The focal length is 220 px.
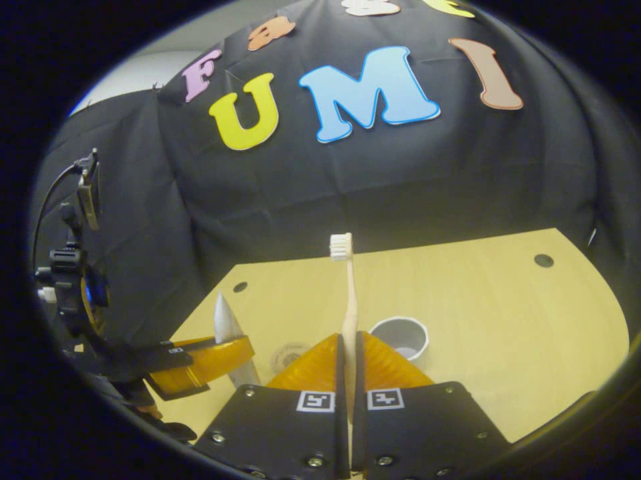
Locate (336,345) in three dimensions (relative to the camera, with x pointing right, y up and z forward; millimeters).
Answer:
(8, -74, 118)

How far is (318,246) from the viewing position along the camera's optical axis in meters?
0.743

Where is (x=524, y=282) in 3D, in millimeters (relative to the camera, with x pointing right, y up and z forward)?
(389, -92, 265)

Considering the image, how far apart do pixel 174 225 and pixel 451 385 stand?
1.081 m

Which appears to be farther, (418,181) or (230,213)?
(230,213)

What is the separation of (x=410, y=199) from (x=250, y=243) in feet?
2.125

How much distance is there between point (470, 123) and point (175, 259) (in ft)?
4.108

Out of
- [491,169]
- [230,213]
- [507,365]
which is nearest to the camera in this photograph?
[507,365]

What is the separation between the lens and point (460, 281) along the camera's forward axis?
1.165ft

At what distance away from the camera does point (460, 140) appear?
409 mm

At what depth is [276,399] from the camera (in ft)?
0.201

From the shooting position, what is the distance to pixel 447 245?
0.485m

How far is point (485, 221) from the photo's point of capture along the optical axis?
0.478m

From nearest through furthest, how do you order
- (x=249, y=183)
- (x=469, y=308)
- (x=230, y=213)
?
(x=469, y=308) < (x=249, y=183) < (x=230, y=213)

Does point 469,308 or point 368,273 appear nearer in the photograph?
point 469,308

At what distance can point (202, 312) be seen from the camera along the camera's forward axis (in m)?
0.517

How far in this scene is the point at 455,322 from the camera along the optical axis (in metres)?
0.277

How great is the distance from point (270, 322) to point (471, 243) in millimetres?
533

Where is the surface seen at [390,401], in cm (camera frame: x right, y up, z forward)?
(2.4, -7.0, 5.6)

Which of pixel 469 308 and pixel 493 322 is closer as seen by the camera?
pixel 493 322

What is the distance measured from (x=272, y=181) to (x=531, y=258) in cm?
80.7

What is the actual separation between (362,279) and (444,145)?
444 mm

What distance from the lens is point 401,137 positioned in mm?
479
